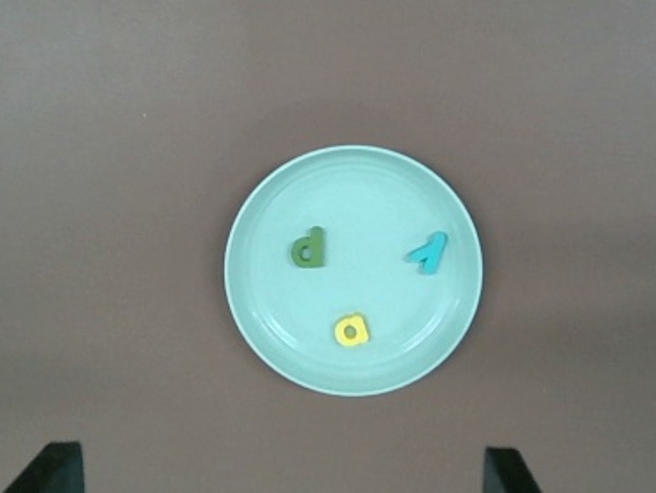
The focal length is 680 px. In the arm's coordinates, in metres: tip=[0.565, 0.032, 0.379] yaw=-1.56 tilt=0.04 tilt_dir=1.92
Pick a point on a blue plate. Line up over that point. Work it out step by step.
Blue plate: at (355, 246)
Where the gripper would land: (334, 228)
Gap right in the image ≈ 0.017 m
Gap up in the image ≈ -0.015 m
Image right, in the arm's axes = (cos(yaw), sin(yaw)) = (cos(-1.56), sin(-1.56)) = (0.011, -1.000)
Image up, in the arm's axes = (-sin(yaw), cos(yaw)) = (1.000, 0.011)
Move = gap right × image right + gap up × image up = 0.017 × (0.011, -1.000) + (-0.015) × (1.000, 0.011) = (-0.015, -0.017) m
Target = tip + move = (0.565, 0.032) + (-0.015, -0.017) = (0.550, 0.015) m
Distance to move = √((-0.015)² + (-0.017)²) = 0.023 m
Lined up already (within 0.02 m)? 0.023 ≥ 0.02, so no
